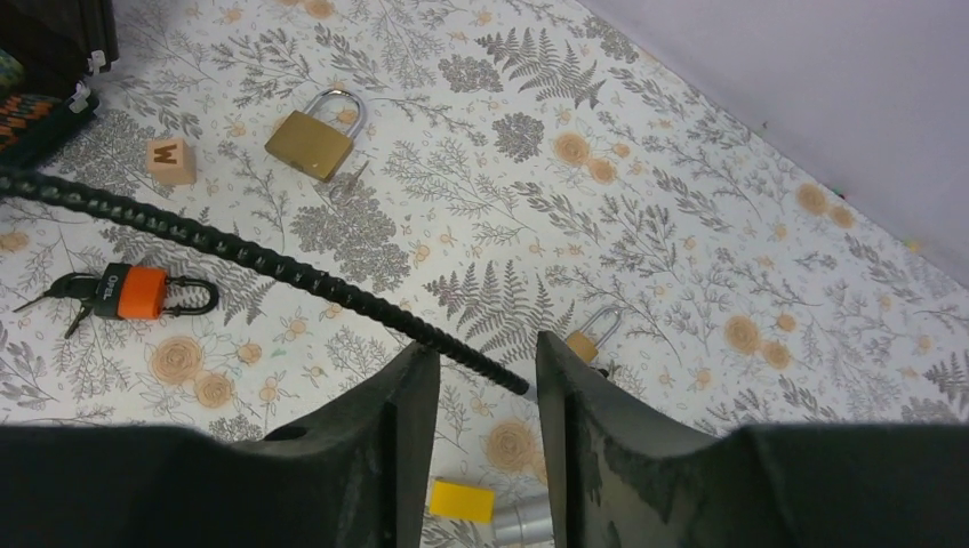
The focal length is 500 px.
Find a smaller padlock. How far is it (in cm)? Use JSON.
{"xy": [586, 341], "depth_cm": 46.1}
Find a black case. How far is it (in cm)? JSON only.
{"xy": [58, 34], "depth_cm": 43.2}
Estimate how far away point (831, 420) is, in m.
0.49
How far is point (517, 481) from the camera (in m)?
0.42
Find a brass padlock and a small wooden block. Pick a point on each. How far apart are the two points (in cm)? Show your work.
Brass padlock: at (307, 143), depth ≈ 47.0 cm
Small wooden block: at (169, 153), depth ≈ 43.1 cm
Gap in the image plane ≈ 11.0 cm
Depth gap = 47.0 − 43.1 = 3.9 cm
Total distance = √(gap in the image plane² + depth gap²) = √(11.0² + 3.9²) = 11.7 cm
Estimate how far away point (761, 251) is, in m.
0.54
